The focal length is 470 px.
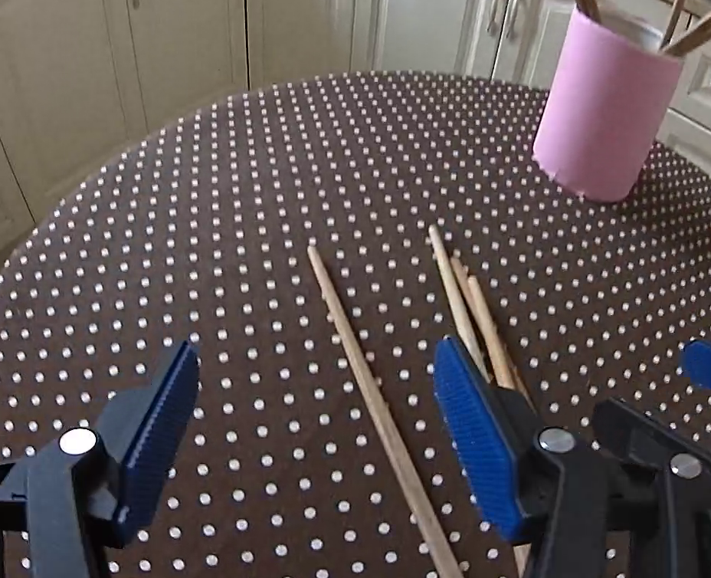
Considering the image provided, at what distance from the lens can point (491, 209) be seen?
27.6 cm

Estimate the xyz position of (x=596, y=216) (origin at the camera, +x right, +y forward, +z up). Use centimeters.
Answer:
(16.0, 28.0, 4.3)

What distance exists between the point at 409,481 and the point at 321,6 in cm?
131.4

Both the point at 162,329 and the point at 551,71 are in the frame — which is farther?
the point at 551,71

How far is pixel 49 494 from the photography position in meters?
0.059

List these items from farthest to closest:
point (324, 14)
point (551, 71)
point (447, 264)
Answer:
point (324, 14) → point (551, 71) → point (447, 264)

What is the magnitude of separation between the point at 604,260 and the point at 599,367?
7.9cm

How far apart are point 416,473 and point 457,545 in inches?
1.32

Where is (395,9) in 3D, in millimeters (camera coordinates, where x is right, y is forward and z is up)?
(116, 1051, 705)

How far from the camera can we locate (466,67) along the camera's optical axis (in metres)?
1.061

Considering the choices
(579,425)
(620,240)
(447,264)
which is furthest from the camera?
(620,240)

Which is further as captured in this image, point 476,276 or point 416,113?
point 416,113

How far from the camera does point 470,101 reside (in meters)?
0.358

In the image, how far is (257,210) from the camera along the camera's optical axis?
25.7 cm

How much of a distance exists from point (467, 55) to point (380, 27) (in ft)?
0.834

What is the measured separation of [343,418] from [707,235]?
0.969 ft

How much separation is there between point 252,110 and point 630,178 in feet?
0.903

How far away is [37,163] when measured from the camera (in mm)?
950

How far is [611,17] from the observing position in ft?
0.815

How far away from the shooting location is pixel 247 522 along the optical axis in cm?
15.6

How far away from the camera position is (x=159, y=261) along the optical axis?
8.97 inches

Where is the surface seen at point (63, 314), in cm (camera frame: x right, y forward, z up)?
(-14.2, 19.9, -1.6)

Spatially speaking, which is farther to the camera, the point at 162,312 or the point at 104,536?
the point at 162,312
